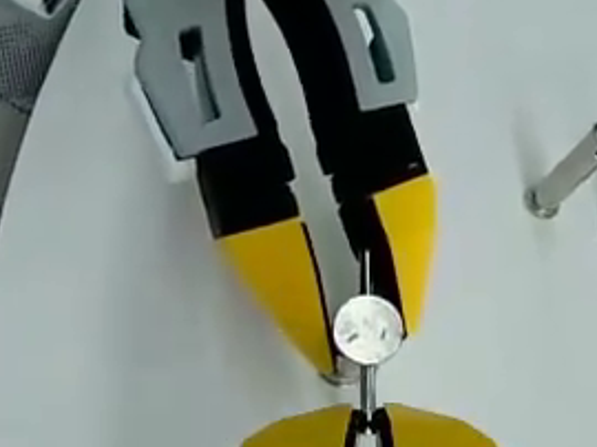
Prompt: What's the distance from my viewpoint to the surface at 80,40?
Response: 24.3 cm from the camera.

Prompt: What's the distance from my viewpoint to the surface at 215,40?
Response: 11.2 cm from the camera.

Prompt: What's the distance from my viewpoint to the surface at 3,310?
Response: 18.1 cm from the camera.

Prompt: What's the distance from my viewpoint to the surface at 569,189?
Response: 17.7 cm from the camera.

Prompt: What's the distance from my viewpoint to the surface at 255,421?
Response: 16.7 cm from the camera.

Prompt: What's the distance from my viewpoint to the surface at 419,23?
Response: 24.9 cm from the camera.

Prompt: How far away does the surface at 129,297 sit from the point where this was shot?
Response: About 18.6 cm.

